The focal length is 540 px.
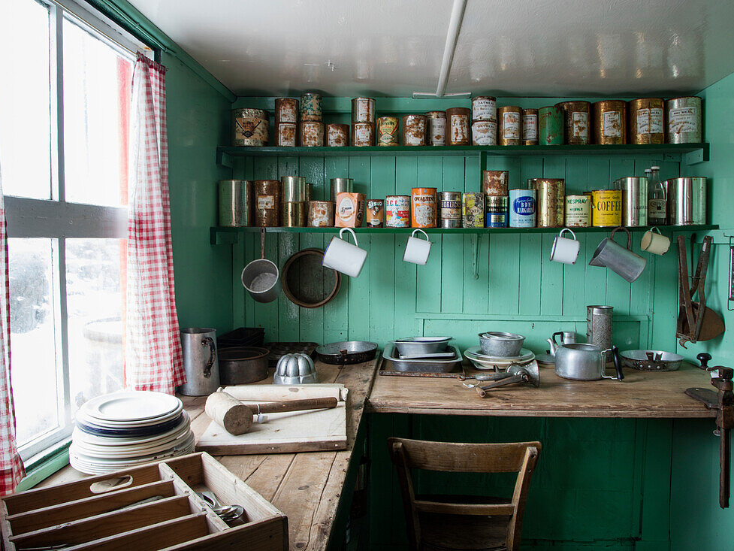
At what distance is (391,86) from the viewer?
2.50m

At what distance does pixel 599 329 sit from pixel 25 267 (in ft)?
7.54

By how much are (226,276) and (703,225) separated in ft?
7.36

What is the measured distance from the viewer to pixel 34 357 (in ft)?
4.79

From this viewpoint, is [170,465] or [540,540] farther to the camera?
[540,540]

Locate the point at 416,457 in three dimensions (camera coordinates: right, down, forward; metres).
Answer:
(0.15, 0.56, 1.65)

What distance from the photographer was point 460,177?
2735mm

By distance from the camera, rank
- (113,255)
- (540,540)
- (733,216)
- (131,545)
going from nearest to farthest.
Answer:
1. (131,545)
2. (113,255)
3. (733,216)
4. (540,540)

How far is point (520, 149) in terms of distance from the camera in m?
2.46

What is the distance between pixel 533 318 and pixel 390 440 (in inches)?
53.5

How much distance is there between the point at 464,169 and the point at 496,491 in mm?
1649

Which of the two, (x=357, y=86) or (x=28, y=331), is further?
(x=357, y=86)

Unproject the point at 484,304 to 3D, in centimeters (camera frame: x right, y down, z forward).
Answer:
(60, 15, 276)

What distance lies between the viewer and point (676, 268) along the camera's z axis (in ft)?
8.82

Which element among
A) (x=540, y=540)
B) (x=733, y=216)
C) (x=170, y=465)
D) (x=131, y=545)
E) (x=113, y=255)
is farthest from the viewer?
(x=540, y=540)

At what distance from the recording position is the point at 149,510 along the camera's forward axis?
108 cm

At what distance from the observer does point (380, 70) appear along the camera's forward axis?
227 cm

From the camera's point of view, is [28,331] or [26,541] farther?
[28,331]

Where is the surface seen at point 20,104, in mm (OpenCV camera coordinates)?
(-886, -436, 1388)

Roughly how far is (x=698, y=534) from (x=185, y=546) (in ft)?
8.27

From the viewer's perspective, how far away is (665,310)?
2.71 meters

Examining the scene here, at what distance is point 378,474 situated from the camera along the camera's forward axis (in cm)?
278

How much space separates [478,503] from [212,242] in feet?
5.19
